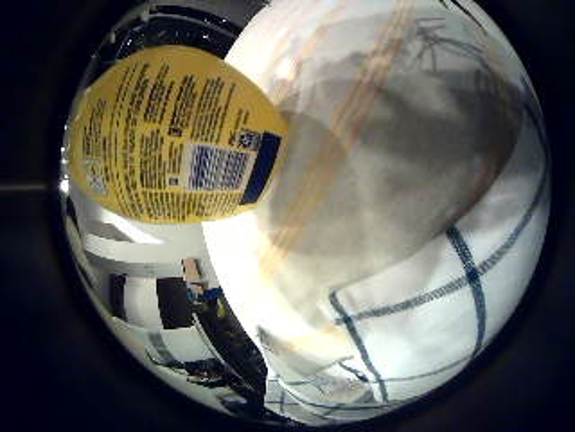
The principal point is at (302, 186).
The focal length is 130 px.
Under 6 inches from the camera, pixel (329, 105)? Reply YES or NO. YES
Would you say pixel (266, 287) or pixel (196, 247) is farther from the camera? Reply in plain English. Pixel (196, 247), by depth.
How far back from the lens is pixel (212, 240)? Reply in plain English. Around 7.0 inches.
